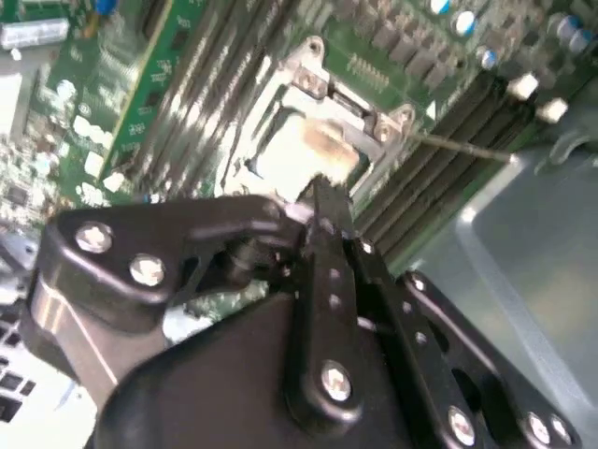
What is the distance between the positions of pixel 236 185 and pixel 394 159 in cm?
8.6

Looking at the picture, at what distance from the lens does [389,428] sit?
0.217 feet

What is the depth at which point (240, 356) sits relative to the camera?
0.213 feet

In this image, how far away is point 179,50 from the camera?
16.3cm

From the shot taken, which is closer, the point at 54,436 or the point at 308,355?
the point at 308,355

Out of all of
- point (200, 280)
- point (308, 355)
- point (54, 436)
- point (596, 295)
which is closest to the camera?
point (308, 355)

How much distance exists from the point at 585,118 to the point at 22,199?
30.3cm

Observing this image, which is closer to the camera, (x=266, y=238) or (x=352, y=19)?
(x=266, y=238)

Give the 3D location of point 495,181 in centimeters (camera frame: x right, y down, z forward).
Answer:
(11.0, -2.3, 20.3)

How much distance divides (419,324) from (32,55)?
16.3 centimetres

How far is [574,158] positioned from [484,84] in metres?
0.05

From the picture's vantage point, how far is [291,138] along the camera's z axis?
0.19 m

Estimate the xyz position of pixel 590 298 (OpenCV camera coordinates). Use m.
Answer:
(0.108, 0.028, 0.135)

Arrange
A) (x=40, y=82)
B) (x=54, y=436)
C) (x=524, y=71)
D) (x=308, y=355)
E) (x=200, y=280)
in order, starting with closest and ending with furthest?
(x=308, y=355) → (x=200, y=280) → (x=524, y=71) → (x=40, y=82) → (x=54, y=436)

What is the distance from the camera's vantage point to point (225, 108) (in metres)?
0.18

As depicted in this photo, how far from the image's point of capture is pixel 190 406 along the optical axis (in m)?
0.05

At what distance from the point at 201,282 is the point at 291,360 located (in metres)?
0.04

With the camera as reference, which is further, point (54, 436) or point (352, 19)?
point (54, 436)

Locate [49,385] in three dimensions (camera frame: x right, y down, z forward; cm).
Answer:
(-16.0, 10.6, 23.7)

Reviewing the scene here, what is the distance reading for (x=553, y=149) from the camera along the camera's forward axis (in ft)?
0.58

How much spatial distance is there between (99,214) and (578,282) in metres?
0.17

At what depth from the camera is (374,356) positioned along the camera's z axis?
82 mm

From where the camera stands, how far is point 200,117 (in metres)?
0.19
